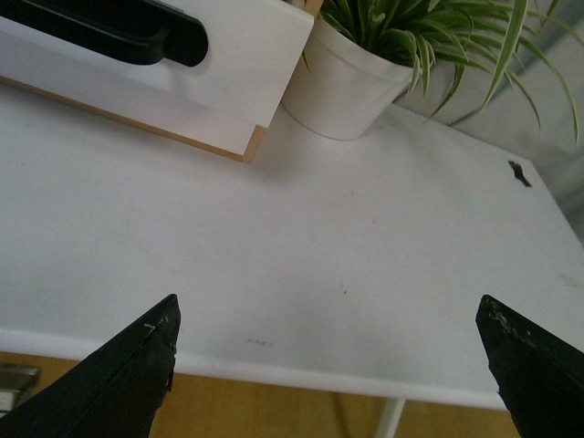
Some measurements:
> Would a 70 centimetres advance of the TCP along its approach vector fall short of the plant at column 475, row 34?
nope
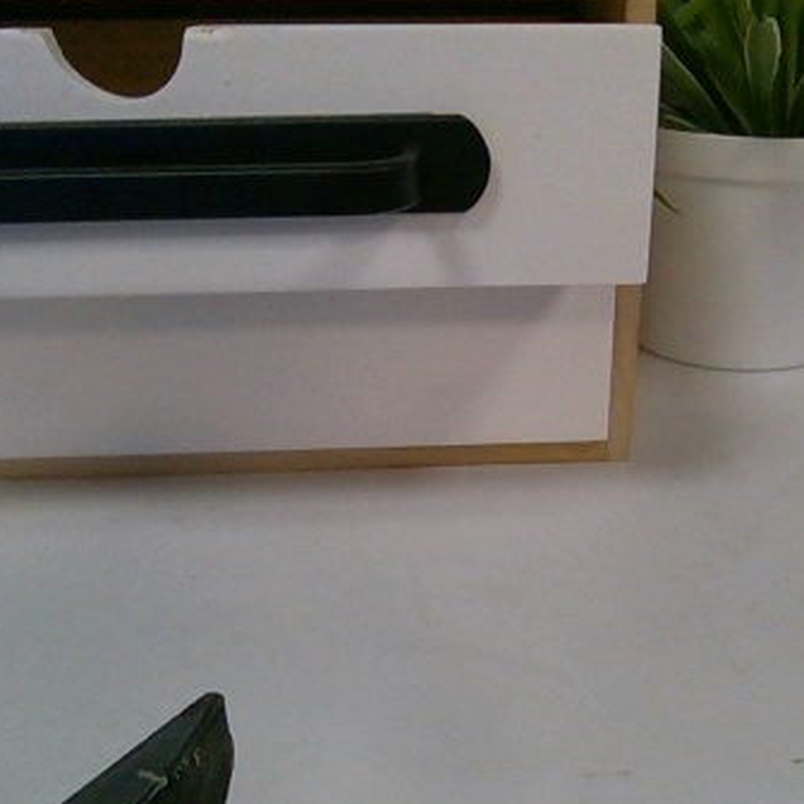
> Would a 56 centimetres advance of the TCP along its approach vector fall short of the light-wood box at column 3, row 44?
nope
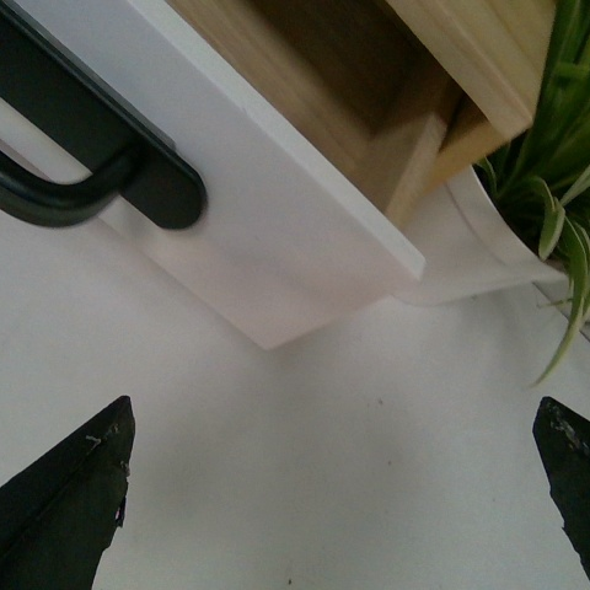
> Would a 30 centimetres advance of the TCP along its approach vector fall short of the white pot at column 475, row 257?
nope
